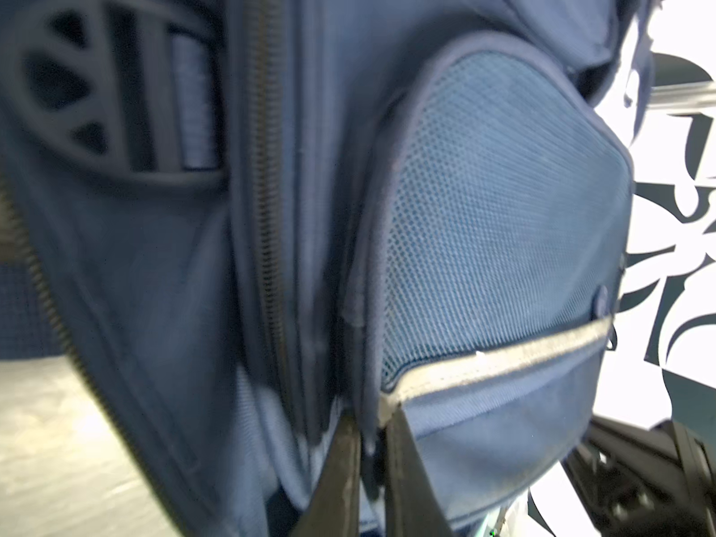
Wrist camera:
Q: As seen in the photo, which lies farther from the camera: the spot at pixel (x=626, y=453) or the spot at pixel (x=127, y=191)?
A: The spot at pixel (x=626, y=453).
Q: From the camera, how far is the spot at pixel (x=54, y=40)?
A: 0.053m.
Q: Compute the depth of the spot at pixel (x=9, y=384) in camera coordinates.
A: 0.087m.
Q: what depth is the spot at pixel (x=704, y=516) at
A: 0.166m.
Q: Now find how far the spot at pixel (x=704, y=516) is from the spot at pixel (x=54, y=40).
A: 0.319m.
Q: Tell me the distance from the viewpoint to the spot at pixel (x=183, y=90).
A: 0.063m.
Q: How much distance separates the camera from the spot at pixel (x=421, y=488)?
A: 0.065m.
